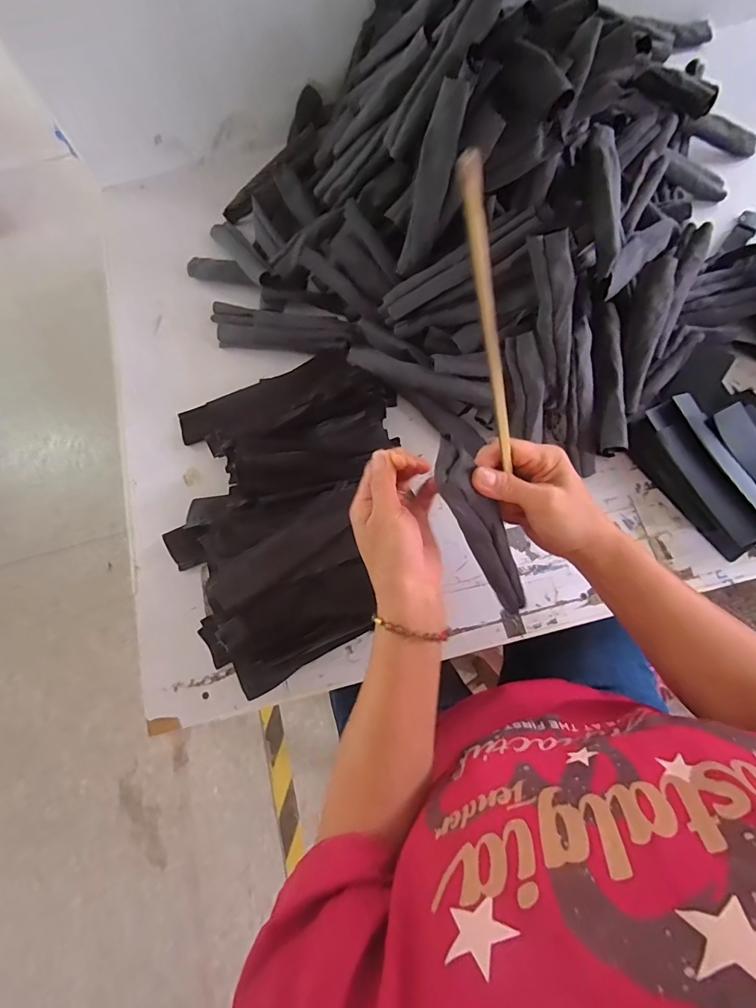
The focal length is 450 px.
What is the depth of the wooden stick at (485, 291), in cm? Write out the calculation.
Edges: (470, 147), (503, 470)
Actual size ≈ 20.3 cm
Size in the image = sqrt((503 - 470)^2 + (470 - 147)^2) = 325 px
Depth = focal length * actual size / size in the image = 450 * 20.3 / 325 = 28.1 cm
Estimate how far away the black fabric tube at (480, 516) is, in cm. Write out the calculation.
Edges: (440, 440), (524, 608)
Actual size ≈ 15.9 cm
Size in the image = sqrt((524 - 440)^2 + (608 - 440)^2) = 188 px
Depth = focal length * actual size / size in the image = 450 * 15.9 / 188 = 38.1 cm
